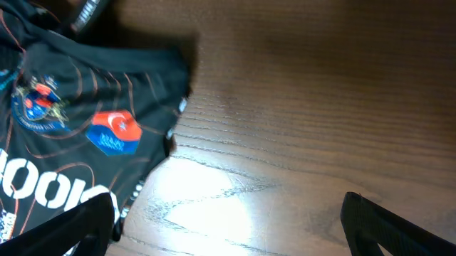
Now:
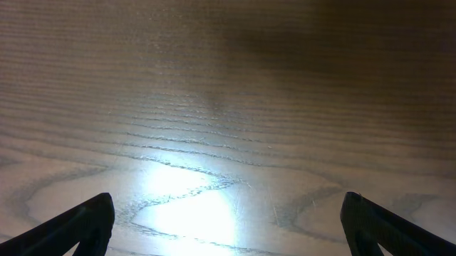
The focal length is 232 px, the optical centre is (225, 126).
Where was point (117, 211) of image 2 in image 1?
[150, 207]
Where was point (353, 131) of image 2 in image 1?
[396, 140]
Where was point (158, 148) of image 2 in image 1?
[195, 147]
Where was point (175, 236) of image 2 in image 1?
[206, 235]
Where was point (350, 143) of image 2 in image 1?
[393, 153]
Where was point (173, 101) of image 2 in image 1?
[213, 102]
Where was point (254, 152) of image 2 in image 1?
[291, 157]
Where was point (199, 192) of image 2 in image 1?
[233, 193]
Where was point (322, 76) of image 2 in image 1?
[366, 83]
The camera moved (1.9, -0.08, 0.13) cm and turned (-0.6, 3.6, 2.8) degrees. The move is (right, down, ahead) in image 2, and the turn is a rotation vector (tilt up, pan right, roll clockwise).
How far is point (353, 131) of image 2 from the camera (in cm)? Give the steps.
Same point in image 1: (396, 140)
Lens distortion: small
Corrected for the turn = (396, 140) rotated by (0.6, -3.6, -2.8) degrees = (375, 129)
Shift in x = 375 − 353 = 22 px
Pixels from centre = 375 − 225 = 150 px
Depth = (focal length × move right − pixels from centre × move ahead) ÷ shift = (232 × 1.9 − 150 × 0.13) ÷ 22 = (440.8 − 19.5) ÷ 22 = 421.3 ÷ 22 = 19.2 cm
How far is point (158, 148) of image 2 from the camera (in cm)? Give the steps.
Same point in image 1: (195, 147)
Lens distortion: small
Corrected for the turn = (195, 147) rotated by (0.6, -3.6, -2.8) degrees = (181, 147)
Shift in x = 181 − 158 = 23 px
Pixels from centre = 181 − 225 = -44 px
Depth = (focal length × move right − pixels from centre × move ahead) ÷ shift = (232 × 1.9 − (-44) × 0.13) ÷ 23 = (440.8 − (-5.72)) ÷ 23 = 446.52 ÷ 23 = 19.4 cm
